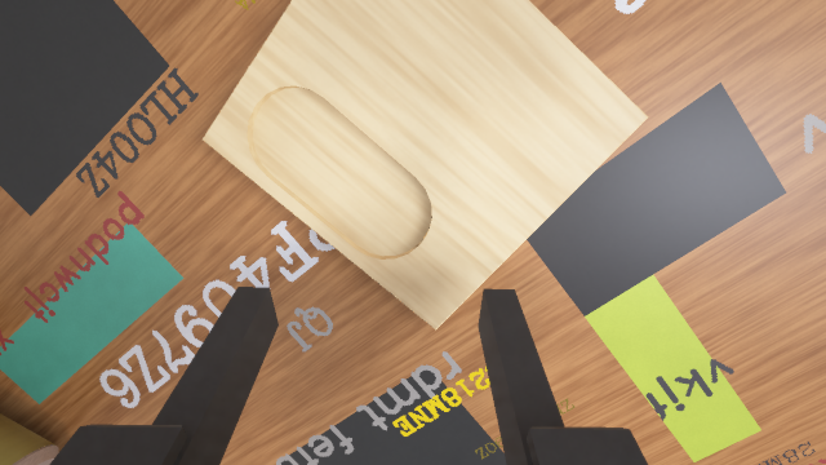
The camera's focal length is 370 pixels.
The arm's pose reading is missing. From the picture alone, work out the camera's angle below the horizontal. Approximately 75 deg.
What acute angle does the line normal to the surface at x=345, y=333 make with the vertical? Approximately 0 deg.
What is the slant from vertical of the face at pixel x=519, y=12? Approximately 90 deg.
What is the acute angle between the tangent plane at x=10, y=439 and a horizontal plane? Approximately 63 deg.
